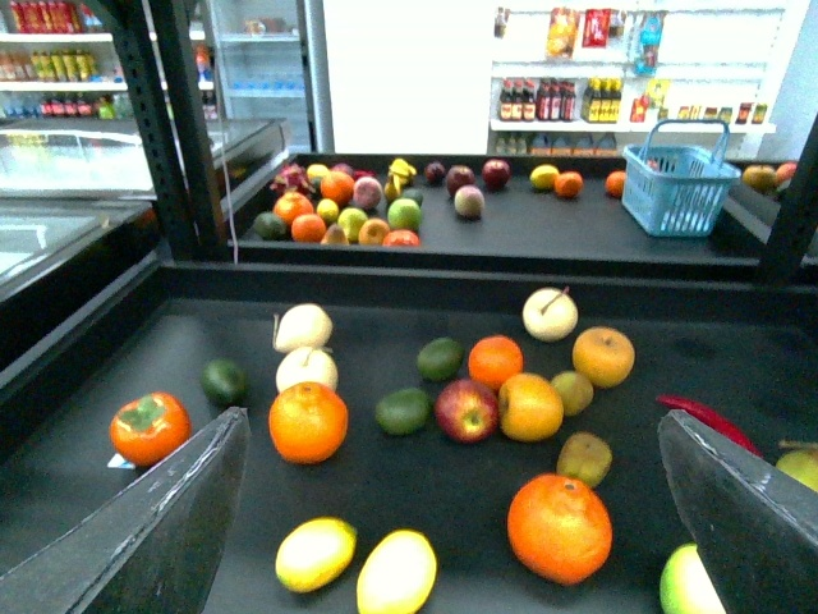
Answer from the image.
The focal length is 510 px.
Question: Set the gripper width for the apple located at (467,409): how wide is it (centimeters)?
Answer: Approx. 8.0 centimeters

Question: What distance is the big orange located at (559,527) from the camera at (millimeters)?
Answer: Approx. 474 millimeters

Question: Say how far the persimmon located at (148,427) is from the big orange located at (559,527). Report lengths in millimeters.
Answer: Approx. 468 millimeters

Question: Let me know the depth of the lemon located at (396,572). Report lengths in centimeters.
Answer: Approx. 46.0 centimeters

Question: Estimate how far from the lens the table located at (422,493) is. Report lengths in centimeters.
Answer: Approx. 59.4 centimeters

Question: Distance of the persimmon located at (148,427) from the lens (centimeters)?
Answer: Approx. 59.5 centimeters

